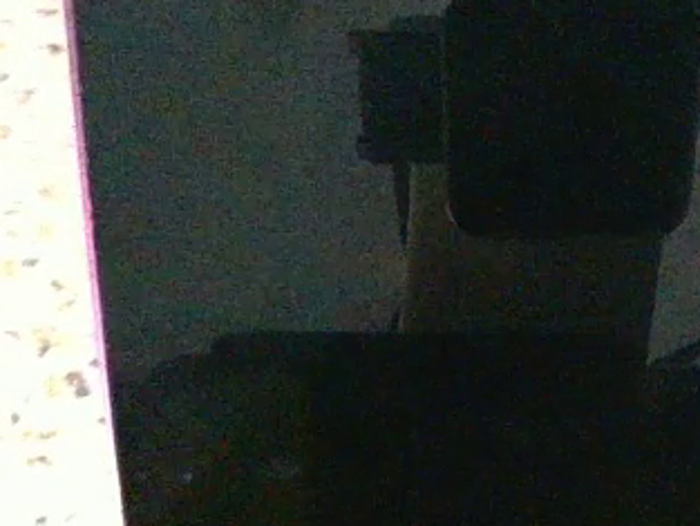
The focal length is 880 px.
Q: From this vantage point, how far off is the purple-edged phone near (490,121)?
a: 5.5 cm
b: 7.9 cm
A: b: 7.9 cm
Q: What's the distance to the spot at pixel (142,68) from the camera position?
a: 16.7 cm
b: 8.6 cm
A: b: 8.6 cm
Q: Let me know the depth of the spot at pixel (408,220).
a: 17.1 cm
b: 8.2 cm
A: b: 8.2 cm
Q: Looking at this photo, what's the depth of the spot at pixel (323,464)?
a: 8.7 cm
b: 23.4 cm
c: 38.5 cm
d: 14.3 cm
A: a: 8.7 cm
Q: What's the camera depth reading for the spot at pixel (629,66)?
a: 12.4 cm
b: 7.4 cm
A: b: 7.4 cm
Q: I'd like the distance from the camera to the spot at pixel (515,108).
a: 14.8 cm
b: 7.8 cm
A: b: 7.8 cm
